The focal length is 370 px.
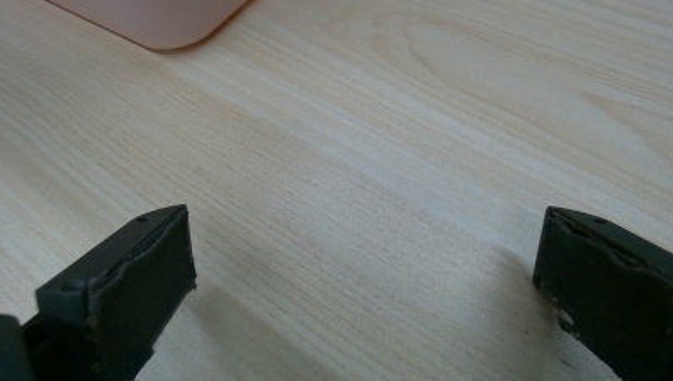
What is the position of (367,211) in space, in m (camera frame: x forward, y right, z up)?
(0.112, 0.009, -0.006)

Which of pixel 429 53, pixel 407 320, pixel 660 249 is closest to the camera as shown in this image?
pixel 660 249

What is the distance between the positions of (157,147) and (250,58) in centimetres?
5.0

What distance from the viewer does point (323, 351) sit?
9.3 cm

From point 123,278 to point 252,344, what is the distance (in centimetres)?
4.5

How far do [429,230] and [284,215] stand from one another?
1.70 inches

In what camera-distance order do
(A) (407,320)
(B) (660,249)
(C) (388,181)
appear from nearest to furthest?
(B) (660,249) < (A) (407,320) < (C) (388,181)

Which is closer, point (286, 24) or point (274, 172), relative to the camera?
point (274, 172)

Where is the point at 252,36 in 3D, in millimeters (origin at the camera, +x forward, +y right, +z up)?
(152, -35, 63)

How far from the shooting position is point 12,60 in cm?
15.1

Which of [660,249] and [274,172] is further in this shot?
[274,172]

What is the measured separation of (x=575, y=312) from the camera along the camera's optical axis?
0.076 meters

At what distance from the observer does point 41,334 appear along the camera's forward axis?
5.5 cm

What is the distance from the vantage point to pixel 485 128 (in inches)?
4.91

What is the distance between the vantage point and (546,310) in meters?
0.096

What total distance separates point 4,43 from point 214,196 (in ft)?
0.426

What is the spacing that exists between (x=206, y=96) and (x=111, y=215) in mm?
53

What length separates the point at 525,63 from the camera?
13.8cm

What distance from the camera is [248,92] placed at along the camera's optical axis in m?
0.137

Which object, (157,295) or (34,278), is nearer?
(157,295)

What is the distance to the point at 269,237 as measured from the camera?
0.109 m

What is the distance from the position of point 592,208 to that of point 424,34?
3.45 inches

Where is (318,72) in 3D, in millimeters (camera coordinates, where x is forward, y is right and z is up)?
(140, -7, 45)
